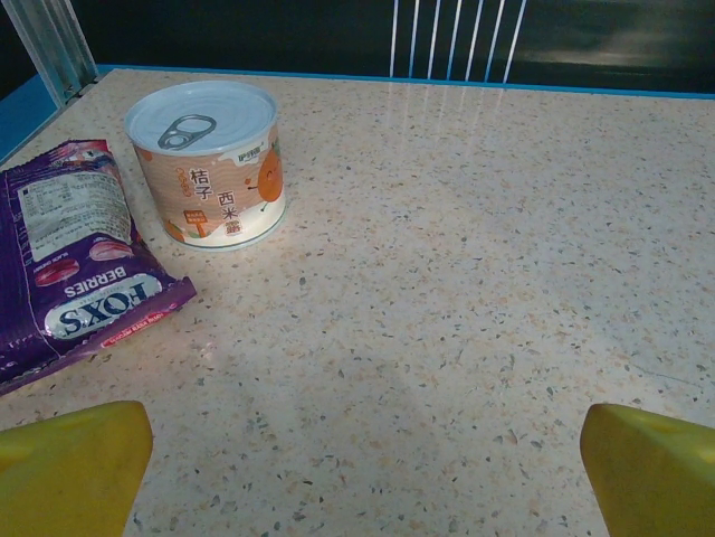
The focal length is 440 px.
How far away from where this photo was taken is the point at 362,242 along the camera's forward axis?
247mm

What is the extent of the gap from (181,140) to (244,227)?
0.175ft

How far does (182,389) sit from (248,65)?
367mm

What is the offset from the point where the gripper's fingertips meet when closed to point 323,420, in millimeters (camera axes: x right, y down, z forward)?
(-15, 27, 82)

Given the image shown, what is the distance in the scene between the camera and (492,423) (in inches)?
6.89

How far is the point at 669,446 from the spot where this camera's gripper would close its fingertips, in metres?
0.055

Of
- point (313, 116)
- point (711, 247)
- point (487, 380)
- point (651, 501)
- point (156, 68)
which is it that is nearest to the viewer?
point (651, 501)

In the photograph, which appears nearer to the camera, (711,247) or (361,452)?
(361,452)

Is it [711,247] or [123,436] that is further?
[711,247]

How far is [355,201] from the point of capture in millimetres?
272

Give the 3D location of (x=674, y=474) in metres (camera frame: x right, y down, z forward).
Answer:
(0.049, 0.032, 0.067)

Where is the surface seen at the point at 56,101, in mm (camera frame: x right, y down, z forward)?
(-281, -155, 401)

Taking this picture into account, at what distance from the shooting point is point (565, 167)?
0.997 ft

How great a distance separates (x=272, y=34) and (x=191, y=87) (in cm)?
21.8

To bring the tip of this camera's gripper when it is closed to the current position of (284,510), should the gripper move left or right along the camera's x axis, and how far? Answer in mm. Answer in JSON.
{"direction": "left", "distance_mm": 27}

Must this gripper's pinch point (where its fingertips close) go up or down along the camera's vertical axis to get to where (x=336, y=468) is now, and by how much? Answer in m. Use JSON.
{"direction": "down", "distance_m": 0.041}

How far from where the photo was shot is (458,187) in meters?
0.285

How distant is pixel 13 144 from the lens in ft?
1.115

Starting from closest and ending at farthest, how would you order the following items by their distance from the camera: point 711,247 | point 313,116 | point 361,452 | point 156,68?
point 361,452
point 711,247
point 313,116
point 156,68

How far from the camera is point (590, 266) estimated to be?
23.6 centimetres

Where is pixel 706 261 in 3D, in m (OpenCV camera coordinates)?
(0.196, -0.004, 0.241)

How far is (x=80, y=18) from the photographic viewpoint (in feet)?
1.374

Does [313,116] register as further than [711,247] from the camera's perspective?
Yes

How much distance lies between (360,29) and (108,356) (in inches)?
14.01

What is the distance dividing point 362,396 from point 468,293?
0.079 m

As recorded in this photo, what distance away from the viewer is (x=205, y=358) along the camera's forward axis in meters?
0.193

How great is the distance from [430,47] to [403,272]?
10.93 inches
